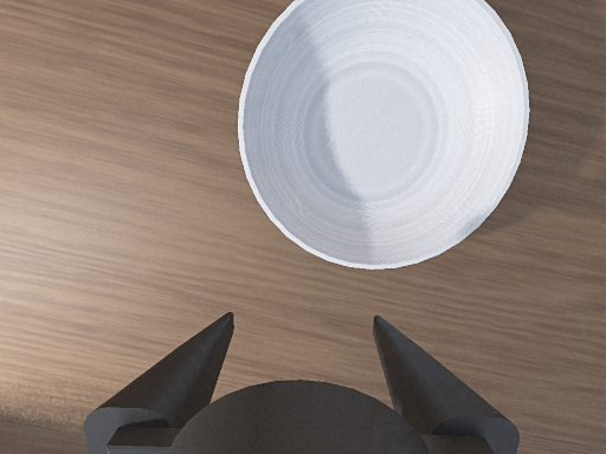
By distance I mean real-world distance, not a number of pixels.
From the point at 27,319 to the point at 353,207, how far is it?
0.896 ft

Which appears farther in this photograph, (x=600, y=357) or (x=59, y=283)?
(x=600, y=357)

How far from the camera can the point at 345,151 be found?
0.745 ft

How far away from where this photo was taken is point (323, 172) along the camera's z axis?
0.754 feet

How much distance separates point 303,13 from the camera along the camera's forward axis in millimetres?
182

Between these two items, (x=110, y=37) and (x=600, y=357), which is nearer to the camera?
(x=110, y=37)

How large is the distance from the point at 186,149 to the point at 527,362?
327 mm

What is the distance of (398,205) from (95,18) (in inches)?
9.39

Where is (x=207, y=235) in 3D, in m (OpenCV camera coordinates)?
(-0.072, 0.007, 0.244)

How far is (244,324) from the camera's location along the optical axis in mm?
261

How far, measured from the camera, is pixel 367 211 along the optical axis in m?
0.234

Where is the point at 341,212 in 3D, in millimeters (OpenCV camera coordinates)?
(28, -11, 231)

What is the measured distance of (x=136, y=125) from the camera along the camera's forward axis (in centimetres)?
22.5

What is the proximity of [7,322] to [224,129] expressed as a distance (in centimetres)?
23.4

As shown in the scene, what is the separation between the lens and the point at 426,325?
264 mm

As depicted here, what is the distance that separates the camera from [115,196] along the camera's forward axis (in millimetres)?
236

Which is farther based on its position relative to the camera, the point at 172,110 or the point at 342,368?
the point at 342,368
